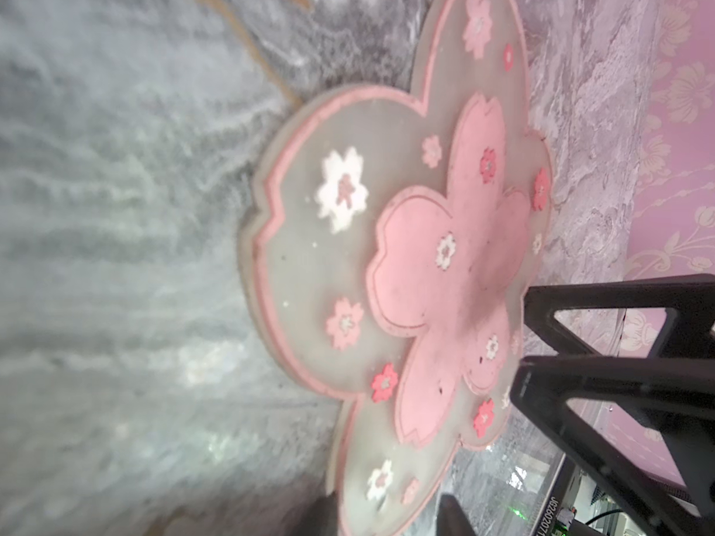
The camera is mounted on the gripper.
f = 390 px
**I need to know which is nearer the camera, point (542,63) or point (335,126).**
point (335,126)

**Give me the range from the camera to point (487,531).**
19.9 cm

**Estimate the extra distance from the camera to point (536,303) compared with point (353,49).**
9.1 cm

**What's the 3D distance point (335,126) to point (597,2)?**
18.8 cm

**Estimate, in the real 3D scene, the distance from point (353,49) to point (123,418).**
7.2 cm

